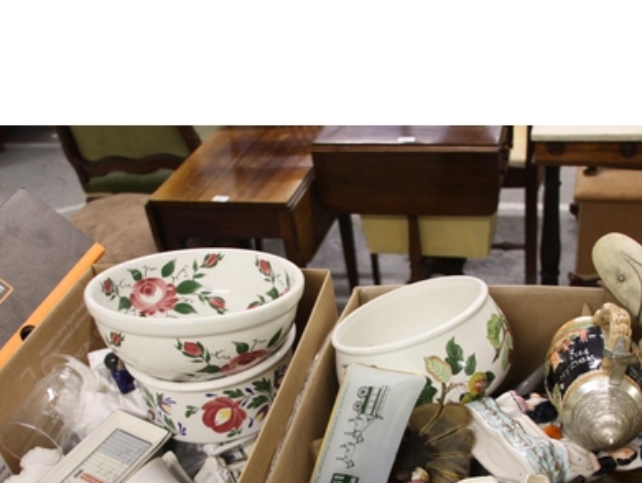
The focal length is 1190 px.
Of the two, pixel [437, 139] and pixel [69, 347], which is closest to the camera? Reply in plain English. I'd say pixel [69, 347].
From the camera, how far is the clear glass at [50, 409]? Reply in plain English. 1.43 m, roughly.
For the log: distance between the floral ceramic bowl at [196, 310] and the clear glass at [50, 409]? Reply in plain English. It comes to 0.21 m.
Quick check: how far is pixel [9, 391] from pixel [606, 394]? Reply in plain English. The distance is about 0.68 m.
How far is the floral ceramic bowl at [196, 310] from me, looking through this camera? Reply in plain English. Around 1.47 m.
